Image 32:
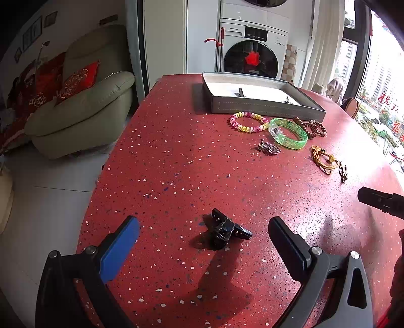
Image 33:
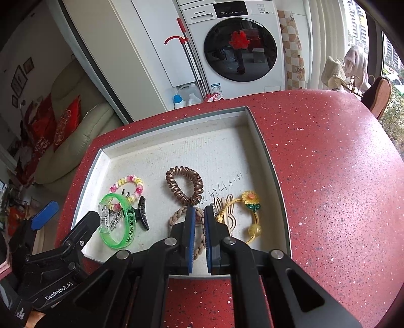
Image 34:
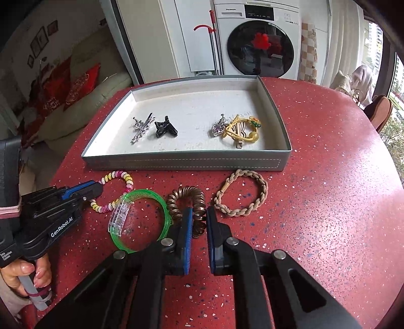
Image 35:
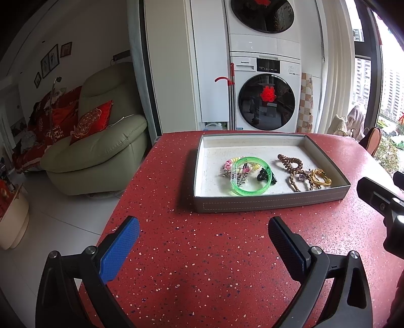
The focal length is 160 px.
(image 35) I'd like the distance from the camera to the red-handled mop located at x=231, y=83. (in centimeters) 88.5 centimetres
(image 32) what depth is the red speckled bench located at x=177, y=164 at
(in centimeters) 19.5 centimetres
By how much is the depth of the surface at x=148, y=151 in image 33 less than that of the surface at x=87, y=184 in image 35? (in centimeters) 61.2 centimetres
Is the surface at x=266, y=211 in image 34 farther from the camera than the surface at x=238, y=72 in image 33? nope
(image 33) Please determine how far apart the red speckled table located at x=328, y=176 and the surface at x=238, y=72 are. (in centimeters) 103.2 centimetres
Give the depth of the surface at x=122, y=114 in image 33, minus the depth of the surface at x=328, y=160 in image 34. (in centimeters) 77.1 centimetres
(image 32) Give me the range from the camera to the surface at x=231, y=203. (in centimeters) 15.9 centimetres
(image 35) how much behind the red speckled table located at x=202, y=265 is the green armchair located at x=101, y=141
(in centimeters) 59.1 centimetres
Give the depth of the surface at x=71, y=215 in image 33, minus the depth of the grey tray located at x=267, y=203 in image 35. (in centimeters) 3.7 centimetres
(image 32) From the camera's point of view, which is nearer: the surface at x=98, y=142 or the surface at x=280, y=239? the surface at x=280, y=239
